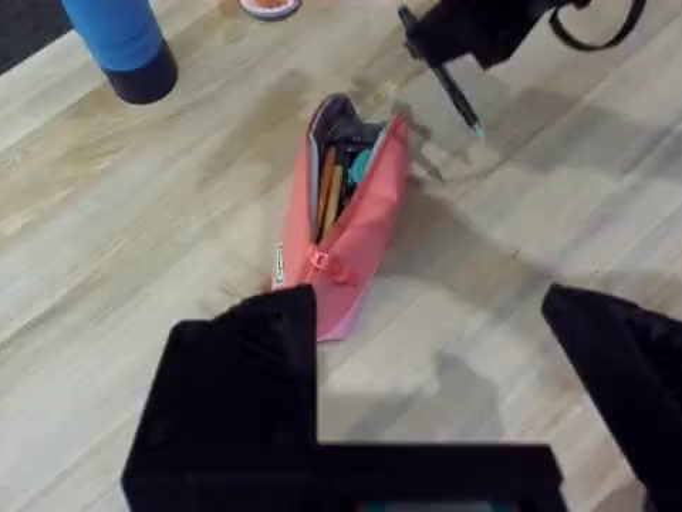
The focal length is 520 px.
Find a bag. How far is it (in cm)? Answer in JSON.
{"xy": [327, 255], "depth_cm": 41.6}
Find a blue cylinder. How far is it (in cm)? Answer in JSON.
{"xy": [115, 26], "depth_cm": 47.0}
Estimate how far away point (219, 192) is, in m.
0.536
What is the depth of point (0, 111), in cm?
57.3
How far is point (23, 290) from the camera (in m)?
0.509
